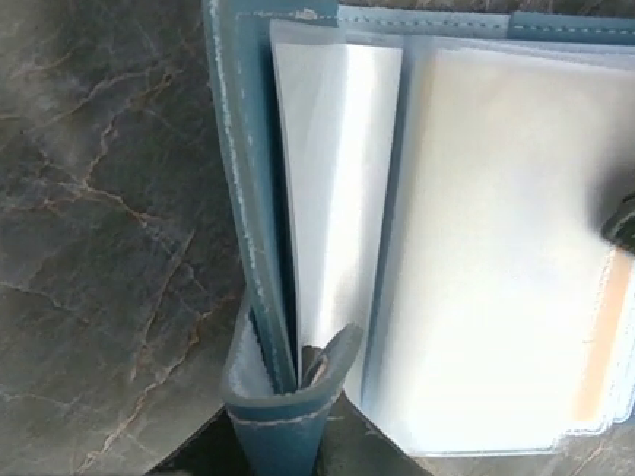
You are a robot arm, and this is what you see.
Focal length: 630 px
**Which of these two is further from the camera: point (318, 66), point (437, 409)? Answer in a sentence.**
Point (437, 409) is farther.

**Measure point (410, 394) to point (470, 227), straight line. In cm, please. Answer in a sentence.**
That's roughly 4.3 cm.

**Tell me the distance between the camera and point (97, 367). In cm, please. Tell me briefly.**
13.3 cm from the camera.

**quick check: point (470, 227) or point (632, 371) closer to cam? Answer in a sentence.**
Point (470, 227) is closer to the camera.

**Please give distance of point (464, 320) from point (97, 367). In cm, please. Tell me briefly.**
Straight line: 8.3 cm.

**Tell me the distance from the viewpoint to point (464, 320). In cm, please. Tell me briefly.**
About 14.6 cm.

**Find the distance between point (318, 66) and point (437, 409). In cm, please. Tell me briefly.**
Looks like 8.6 cm.

